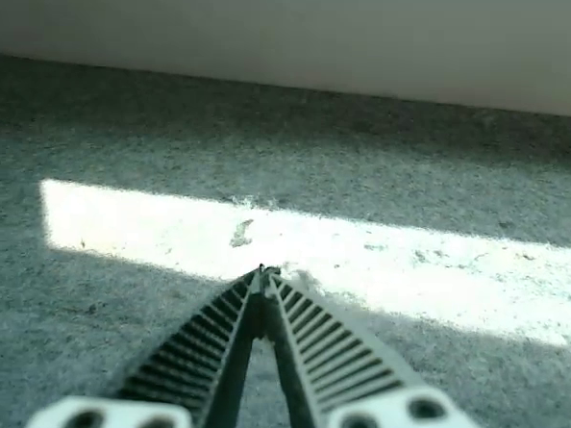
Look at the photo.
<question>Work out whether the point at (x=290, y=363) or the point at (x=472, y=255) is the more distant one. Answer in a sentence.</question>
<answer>The point at (x=472, y=255) lies farther out.</answer>
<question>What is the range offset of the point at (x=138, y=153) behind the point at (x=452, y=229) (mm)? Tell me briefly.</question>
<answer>Around 53 mm, I think.</answer>
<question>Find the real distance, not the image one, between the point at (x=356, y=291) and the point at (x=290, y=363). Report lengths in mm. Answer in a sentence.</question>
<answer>My estimate is 169 mm.</answer>
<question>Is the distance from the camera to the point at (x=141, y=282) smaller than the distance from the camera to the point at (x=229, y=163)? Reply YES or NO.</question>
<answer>YES</answer>
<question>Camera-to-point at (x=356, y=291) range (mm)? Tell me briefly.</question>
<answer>Approximately 260 mm.</answer>
